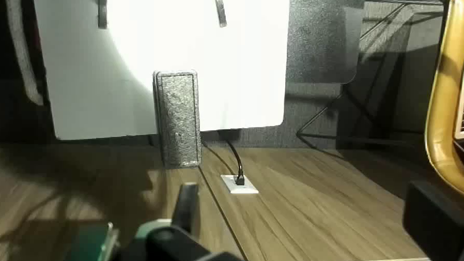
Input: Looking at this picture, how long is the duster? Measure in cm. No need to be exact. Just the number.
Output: 12
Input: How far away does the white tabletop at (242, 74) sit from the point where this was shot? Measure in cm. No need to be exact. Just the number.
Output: 49
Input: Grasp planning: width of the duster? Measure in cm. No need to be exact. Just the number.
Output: 5
